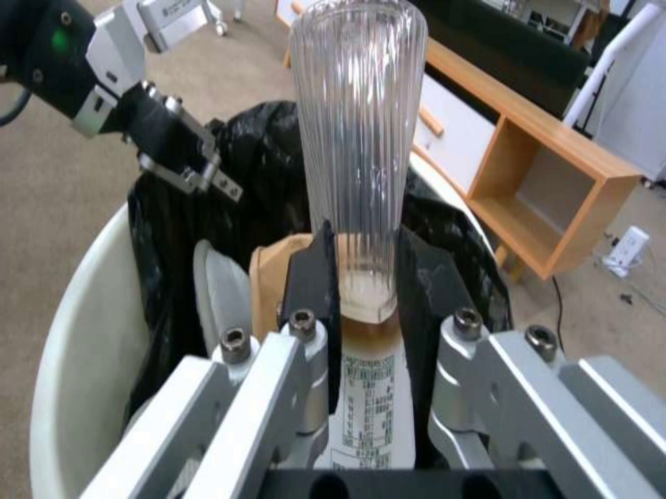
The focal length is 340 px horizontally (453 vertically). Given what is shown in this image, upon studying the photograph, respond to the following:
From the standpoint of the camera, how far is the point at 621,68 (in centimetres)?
293.1

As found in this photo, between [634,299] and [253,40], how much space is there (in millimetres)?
2160

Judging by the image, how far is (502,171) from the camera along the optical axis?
112.7 cm

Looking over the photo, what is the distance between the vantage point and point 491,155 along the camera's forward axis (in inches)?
41.07

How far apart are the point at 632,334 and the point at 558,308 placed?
300mm

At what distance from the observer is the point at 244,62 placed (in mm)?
1772

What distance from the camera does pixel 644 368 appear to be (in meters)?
1.088

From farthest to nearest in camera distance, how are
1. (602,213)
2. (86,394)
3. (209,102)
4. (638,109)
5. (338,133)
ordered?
(638,109) → (209,102) → (602,213) → (86,394) → (338,133)

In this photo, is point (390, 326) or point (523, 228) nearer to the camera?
point (390, 326)

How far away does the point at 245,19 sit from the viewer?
2302 millimetres

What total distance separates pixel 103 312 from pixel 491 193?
118.2 cm

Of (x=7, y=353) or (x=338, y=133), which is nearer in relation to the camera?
(x=338, y=133)

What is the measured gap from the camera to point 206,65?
157.9 centimetres

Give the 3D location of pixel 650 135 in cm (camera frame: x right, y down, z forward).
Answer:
(268.6, -75.2, 285.4)

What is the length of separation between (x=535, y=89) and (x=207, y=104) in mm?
1240

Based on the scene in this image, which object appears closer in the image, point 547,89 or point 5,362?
point 5,362

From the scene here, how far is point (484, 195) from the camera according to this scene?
1.139m

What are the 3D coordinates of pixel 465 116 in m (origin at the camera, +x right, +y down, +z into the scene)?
(0.429, -0.336, 1.099)

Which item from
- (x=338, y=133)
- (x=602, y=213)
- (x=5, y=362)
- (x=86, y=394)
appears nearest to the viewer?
(x=338, y=133)

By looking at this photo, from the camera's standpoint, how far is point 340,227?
11.8cm

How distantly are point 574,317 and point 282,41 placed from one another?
2030 mm

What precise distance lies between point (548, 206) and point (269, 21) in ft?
7.024

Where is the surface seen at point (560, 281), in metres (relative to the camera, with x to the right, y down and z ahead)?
(0.874, 0.081, 1.293)
